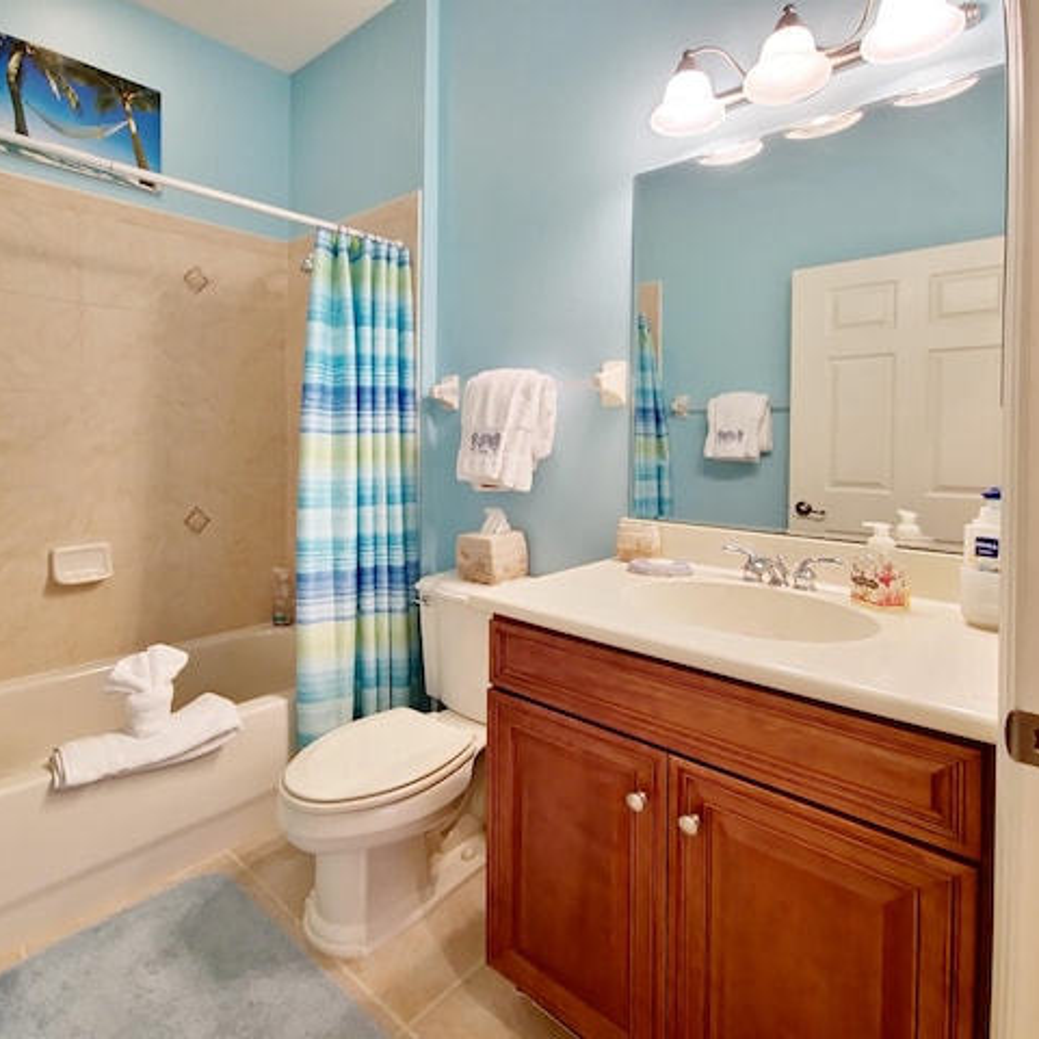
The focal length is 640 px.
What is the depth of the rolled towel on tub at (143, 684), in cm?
168.6
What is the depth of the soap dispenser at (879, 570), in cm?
120.2
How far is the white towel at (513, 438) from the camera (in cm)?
179.7
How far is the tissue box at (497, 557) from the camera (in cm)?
186.3
